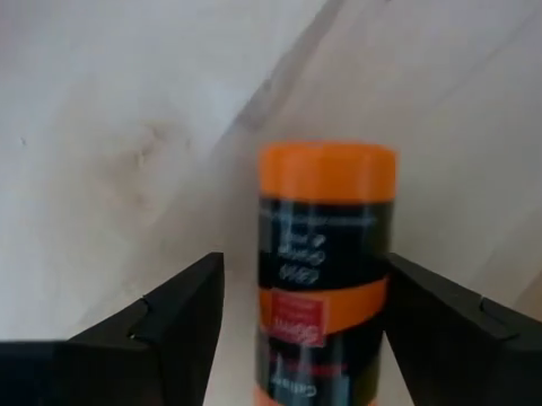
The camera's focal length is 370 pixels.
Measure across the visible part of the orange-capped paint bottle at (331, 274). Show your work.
Real span ≈ 3.0 cm
Opposite edges: (258, 273), (387, 275)
Apparent span = √((387 - 258)² + (275 - 273)²) = 129 px
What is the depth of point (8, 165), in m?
0.112
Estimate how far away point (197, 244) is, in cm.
11.4
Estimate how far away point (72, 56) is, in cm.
10.7
